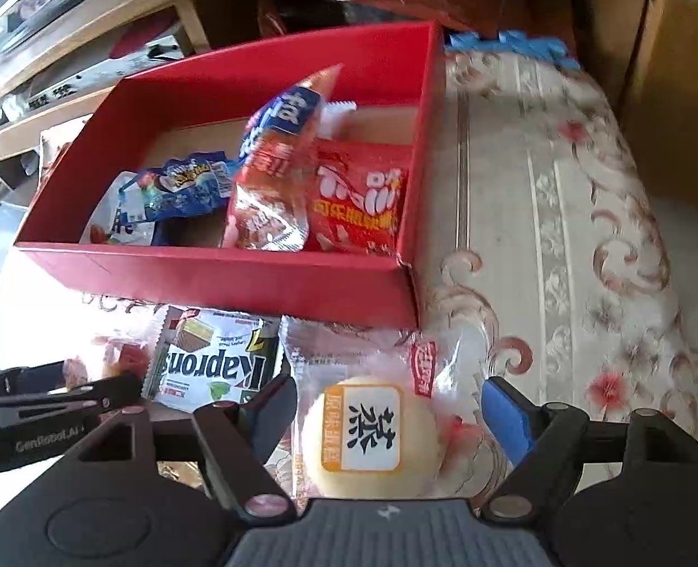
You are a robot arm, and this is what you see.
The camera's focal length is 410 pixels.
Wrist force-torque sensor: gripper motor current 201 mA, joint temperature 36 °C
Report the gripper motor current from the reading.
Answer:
The gripper motor current is 201 mA.
Estimate depth: the spot at (x=300, y=334). (Unit: inches)
Answer:
8.8
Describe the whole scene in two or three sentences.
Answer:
An open red box holding several colorful snack packets sits on a surface covered with a floral-patterned cloth. In front of it lie more wrapped snacks, including a round pale bun in clear packaging. A black gripper with two jaws reaches in from the bottom of the view.
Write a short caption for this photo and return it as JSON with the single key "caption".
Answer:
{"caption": "A gripper reaching toward packaged snacks beside an open red box"}
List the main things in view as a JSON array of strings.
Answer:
["red box", "snack packets", "Kaprons packet", "wrapped pale bun", "floral tablecloth", "black gripper"]
How far off is the red bag near (x=357, y=202) from whoever took this picture in inches?
Answer:
9.0
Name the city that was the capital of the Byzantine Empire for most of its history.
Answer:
Constantinople was the capital of the Byzantine Empire for most of its history.
